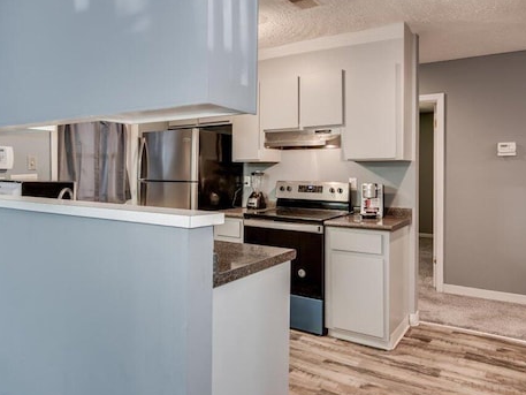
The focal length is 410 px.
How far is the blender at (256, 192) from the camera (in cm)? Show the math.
Edge pixels: (256, 171), (256, 210)
Physical span ≈ 39.3 cm
Span in the image = 210 - 171 = 39 px
Distance from the camera = focal length · physical span / span in the image = 410 · 39.3 / 39 = 413.2 cm
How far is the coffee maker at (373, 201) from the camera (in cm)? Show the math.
Edge pixels: (373, 183), (372, 218)
Physical span ≈ 29.8 cm
Span in the image = √((373 - 372)² + (218 - 183)²) = 35 px
Distance from the camera = focal length · physical span / span in the image = 410 · 29.8 / 35 = 349.1 cm
